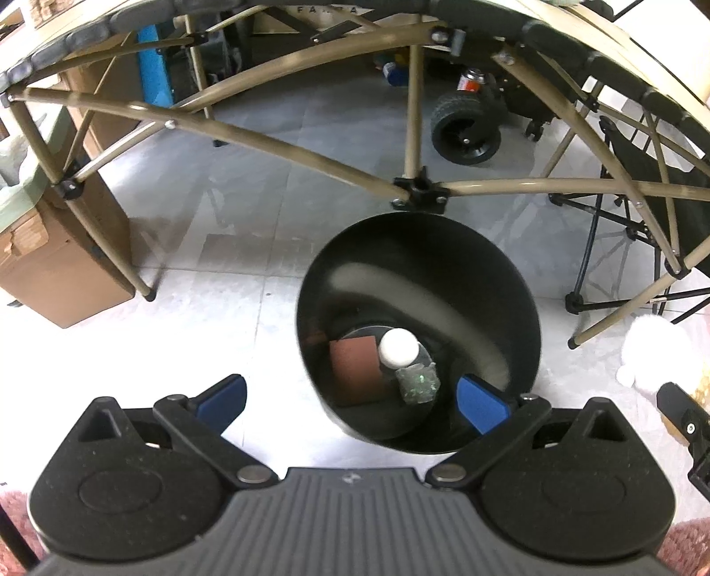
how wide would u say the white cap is approximately 0.063 m
